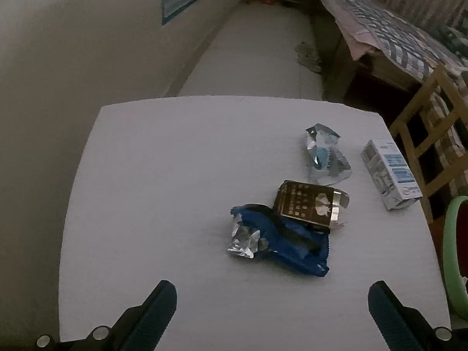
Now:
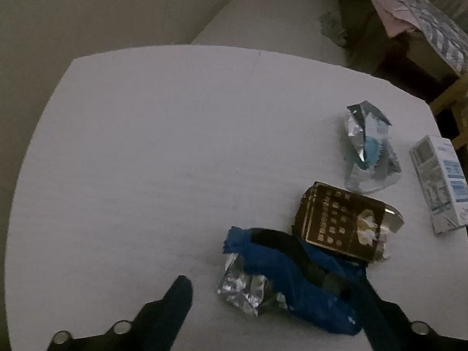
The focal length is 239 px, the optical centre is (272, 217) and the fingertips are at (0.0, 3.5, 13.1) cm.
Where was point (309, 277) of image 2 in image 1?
[286, 236]
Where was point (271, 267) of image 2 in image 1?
[260, 226]
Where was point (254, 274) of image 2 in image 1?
[251, 226]
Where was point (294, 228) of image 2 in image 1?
[274, 207]
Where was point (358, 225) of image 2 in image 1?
[316, 203]
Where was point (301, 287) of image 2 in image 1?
[281, 242]
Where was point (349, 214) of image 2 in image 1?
[309, 197]
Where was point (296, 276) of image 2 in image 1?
[277, 235]
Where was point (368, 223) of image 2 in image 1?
[322, 201]
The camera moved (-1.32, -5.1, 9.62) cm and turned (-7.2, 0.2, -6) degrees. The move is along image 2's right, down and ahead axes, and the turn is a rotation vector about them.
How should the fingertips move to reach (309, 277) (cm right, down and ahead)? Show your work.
Match in image 1: (286, 236)
Lens distortion: small
Without the rotation = (286, 236) rotated by (7.2, -0.2, 6) degrees = (285, 207)
Parallax in y = 207 - 277 = -70 px
Pixels from centre = 207 - 217 = -10 px
Depth = (focal length * move down - pixels from centre * move ahead) / parallax = (239 * (-5.1) - (-10) * 9.62) / (-70) = (-1218.9 - (-96.2)) / (-70) = -1122.7 / (-70) = 16.0 cm
Right of the camera = (x - centre x) * depth / focal length = (309 - 272) * 16.0 / 239 = 2.5 cm
Down from the camera = (y - centre y) * depth / focal length = (277 - 217) * 16.0 / 239 = 4.0 cm
Offset = (right, down, depth) - fingertips = (2.5, 4.0, 16.0) - (0.0, 3.5, 13.1) = (2.5, 0.5, 2.9) cm
Between the fingers? no
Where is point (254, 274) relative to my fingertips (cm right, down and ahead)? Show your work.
Match in image 1: (251, 226)
Lens distortion: small
Without the rotation = (251, 226) rotated by (7.2, -0.2, 6) degrees = (251, 194)
Parallax in y = 194 - 274 = -80 px
Pixels from centre = 194 - 217 = -23 px
Depth = (focal length * move down - pixels from centre * move ahead) / parallax = (239 * (-5.1) - (-23) * 9.62) / (-80) = (-1218.9 - (-221.26)) / (-80) = -997.64 / (-80) = 12.5 cm
Right of the camera = (x - centre x) * depth / focal length = (254 - 272) * 12.5 / 239 = -0.9 cm
Down from the camera = (y - centre y) * depth / focal length = (274 - 217) * 12.5 / 239 = 3.0 cm
Offset = (right, down, depth) - fingertips = (-0.9, 3.0, 12.5) - (0.0, 3.5, 13.1) = (-0.9, -0.5, -0.6) cm
Between the fingers? yes
